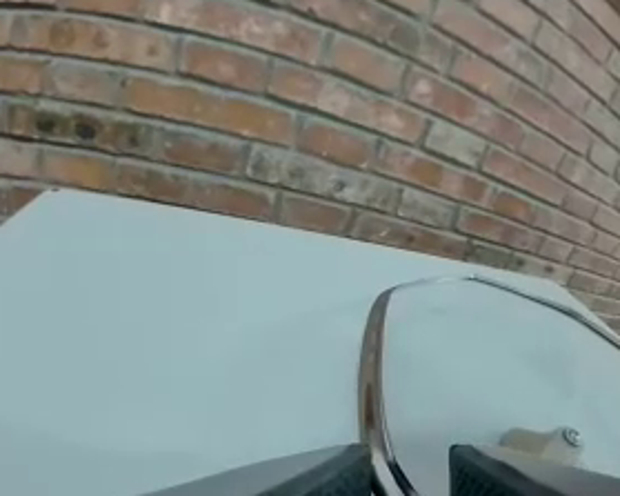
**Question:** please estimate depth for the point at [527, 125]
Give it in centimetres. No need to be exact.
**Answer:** 49 cm.

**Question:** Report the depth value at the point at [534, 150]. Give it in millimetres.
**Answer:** 514 mm.

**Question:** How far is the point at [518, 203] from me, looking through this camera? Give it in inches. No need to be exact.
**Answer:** 22 in.

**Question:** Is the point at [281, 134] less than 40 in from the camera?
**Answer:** Yes.

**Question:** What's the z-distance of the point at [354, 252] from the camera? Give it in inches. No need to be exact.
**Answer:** 16 in.

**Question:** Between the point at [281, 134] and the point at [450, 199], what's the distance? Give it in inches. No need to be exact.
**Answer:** 12 in.

